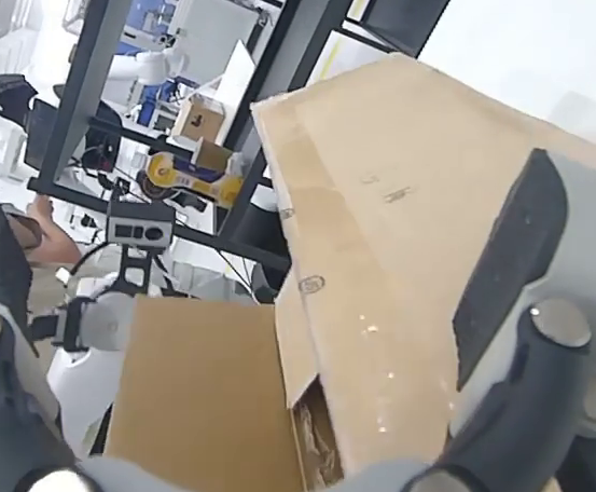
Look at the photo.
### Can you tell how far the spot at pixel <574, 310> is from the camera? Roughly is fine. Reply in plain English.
The camera is separated from the spot at pixel <574, 310> by 8 cm.

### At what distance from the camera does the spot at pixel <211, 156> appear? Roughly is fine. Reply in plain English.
The distance between the camera and the spot at pixel <211, 156> comes out to 104 cm.

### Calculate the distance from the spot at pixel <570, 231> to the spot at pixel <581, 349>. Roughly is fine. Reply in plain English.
The segment joining the spot at pixel <570, 231> and the spot at pixel <581, 349> has a length of 2 cm.

